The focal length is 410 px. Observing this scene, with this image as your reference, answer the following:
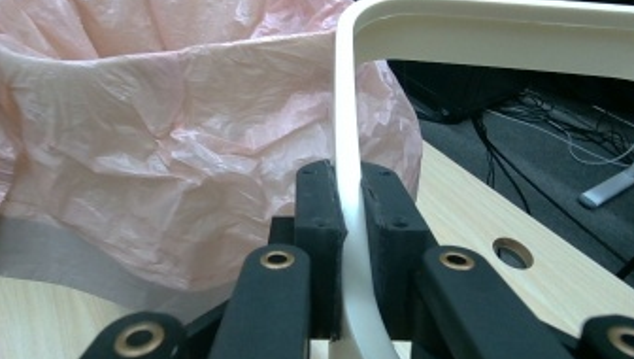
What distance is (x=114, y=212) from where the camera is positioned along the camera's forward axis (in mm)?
170

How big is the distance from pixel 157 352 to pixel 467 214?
21.79 inches

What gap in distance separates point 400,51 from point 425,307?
0.498 ft

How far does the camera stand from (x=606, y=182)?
5.702 ft

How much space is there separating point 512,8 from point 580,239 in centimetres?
160.5

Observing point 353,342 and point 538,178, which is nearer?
point 353,342

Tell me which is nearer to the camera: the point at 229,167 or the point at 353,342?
the point at 353,342

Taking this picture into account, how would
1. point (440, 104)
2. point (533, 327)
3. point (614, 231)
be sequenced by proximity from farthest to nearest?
point (440, 104) > point (614, 231) > point (533, 327)

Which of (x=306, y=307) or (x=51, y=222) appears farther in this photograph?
(x=51, y=222)

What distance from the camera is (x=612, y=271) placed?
1.408 m

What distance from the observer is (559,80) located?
7.143ft

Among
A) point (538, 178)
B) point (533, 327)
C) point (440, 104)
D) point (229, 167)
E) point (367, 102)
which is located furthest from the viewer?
point (440, 104)

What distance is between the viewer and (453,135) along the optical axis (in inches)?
75.61

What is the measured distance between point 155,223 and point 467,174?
54.4 centimetres

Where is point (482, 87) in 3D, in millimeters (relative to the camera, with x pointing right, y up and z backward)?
(764, 426, -1903)

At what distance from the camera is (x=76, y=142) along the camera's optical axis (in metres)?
0.150

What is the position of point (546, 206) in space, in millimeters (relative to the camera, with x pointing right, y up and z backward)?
(894, -106, -1620)

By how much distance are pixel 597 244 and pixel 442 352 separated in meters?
1.747

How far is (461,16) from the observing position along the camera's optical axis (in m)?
0.186

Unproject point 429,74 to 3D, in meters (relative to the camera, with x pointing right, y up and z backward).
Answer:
(0.522, 0.490, -1.911)

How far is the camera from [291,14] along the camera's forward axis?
24.4 cm

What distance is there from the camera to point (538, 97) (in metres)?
2.267

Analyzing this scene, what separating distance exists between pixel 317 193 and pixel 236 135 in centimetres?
9.4
